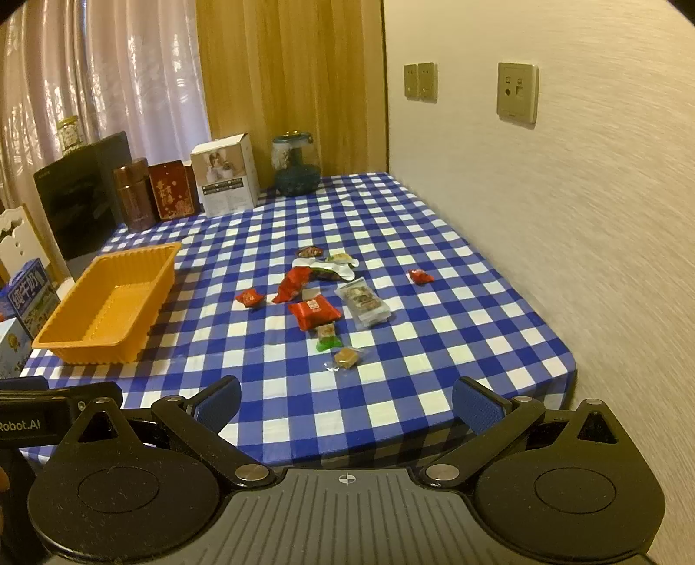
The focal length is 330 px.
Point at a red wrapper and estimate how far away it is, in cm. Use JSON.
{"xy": [315, 312], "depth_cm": 41.8}
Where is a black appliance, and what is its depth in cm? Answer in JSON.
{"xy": [78, 185], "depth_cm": 77.5}
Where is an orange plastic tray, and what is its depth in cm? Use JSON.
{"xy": [104, 318], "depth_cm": 47.3}
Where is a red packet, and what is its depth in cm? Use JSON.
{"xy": [418, 275], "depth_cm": 47.8}
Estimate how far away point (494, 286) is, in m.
0.47
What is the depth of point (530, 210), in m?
0.39
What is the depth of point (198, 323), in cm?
45.3
